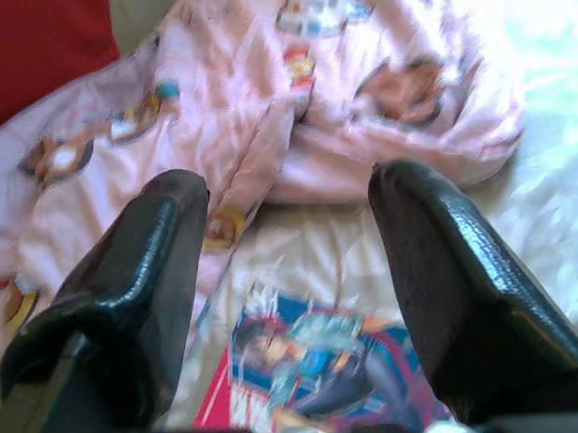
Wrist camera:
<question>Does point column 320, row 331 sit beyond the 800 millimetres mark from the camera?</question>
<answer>no</answer>
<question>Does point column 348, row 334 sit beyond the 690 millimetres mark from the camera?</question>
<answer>no</answer>
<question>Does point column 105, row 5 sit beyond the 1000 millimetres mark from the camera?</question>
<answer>no</answer>
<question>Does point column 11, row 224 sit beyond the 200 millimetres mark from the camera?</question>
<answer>yes</answer>
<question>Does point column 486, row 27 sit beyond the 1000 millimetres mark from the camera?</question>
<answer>no</answer>
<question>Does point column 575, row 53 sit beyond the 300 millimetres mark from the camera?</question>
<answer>yes</answer>
